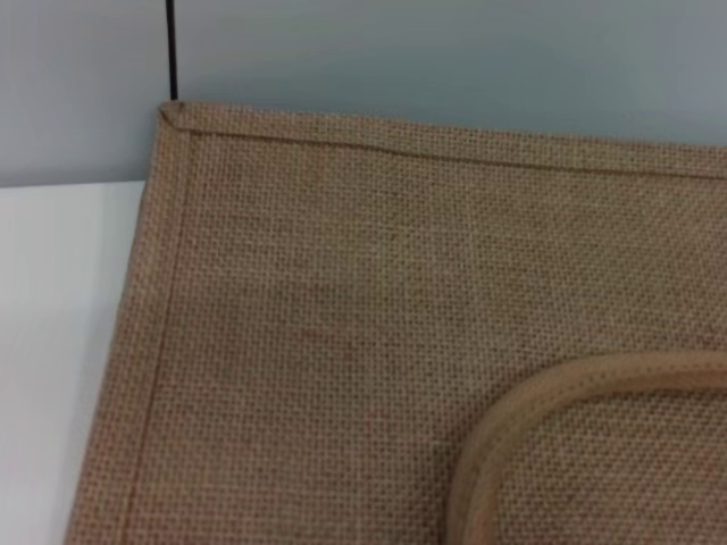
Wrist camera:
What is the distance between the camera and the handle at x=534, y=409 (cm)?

23.2 centimetres.

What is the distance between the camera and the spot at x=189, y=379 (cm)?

22.8 centimetres.

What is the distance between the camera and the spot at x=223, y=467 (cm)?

21.5 centimetres.

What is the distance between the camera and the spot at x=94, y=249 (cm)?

26.5 centimetres.

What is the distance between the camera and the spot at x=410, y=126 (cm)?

29.0 centimetres.

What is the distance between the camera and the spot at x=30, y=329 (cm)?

24.4 centimetres.

